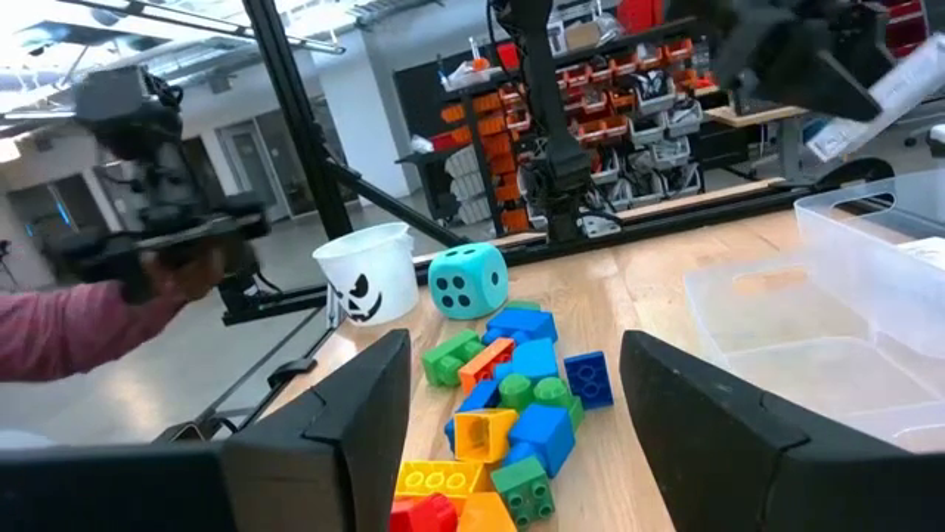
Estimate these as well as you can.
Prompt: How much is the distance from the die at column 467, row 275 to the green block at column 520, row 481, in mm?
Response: 327 millimetres

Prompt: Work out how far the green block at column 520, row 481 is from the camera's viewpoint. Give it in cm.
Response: 29.7 centimetres

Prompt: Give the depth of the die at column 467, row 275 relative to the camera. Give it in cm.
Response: 59.7 centimetres

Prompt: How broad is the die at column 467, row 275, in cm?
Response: 10.4 centimetres

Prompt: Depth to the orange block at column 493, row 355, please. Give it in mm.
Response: 451 millimetres

